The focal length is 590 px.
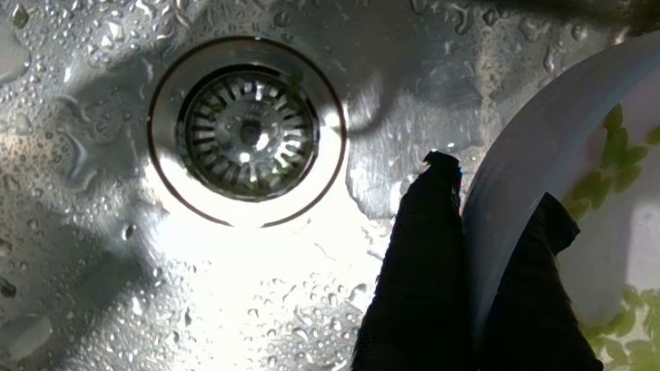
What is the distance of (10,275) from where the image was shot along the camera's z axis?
15.19 inches

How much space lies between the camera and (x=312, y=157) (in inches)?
14.97

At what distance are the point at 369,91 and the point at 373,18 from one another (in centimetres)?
4.3

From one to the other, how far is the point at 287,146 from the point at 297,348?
140mm

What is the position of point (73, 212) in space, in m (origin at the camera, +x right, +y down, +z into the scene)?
(-0.154, 0.018, 0.380)

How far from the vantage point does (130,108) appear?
0.368m

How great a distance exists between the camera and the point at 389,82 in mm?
370

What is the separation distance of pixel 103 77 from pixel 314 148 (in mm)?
126

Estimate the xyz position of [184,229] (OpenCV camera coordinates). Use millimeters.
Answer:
(-90, 29, 386)

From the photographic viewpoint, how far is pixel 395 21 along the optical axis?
1.194ft

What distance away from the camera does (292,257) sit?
39.4 cm

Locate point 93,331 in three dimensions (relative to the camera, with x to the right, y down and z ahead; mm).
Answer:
(-152, 96, 397)

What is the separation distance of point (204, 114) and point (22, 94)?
9.9cm

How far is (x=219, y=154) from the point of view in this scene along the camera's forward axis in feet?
1.239

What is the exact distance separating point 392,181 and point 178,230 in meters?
0.139

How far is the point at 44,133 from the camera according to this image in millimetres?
368

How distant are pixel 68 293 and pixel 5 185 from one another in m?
0.075

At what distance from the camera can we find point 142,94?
366mm
